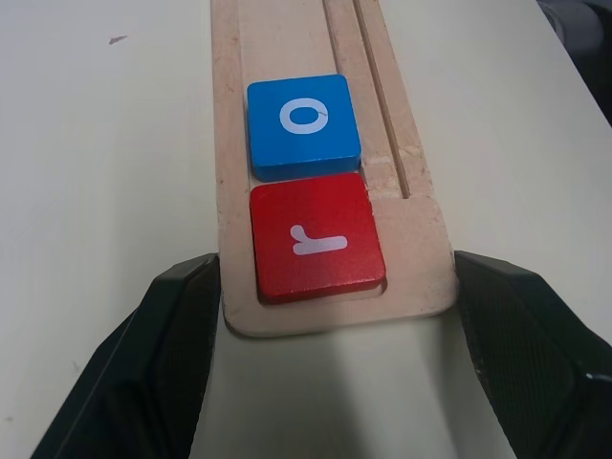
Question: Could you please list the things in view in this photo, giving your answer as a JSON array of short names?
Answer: ["wooden tray", "blue letter tile", "red letter tile", "black gripper fingers", "off-white surface"]

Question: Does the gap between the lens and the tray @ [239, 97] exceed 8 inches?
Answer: no

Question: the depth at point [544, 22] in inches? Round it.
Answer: 6

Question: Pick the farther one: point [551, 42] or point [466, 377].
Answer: point [551, 42]

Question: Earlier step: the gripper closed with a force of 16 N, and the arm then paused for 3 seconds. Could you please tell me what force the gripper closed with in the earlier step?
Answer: The gripper closed with a force of 16 N.

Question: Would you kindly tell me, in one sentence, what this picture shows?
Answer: Two black gripper fingers are positioned on either side of the end of a light wooden tray, which holds a blue tile and a red tile with white letters on an off-white surface.

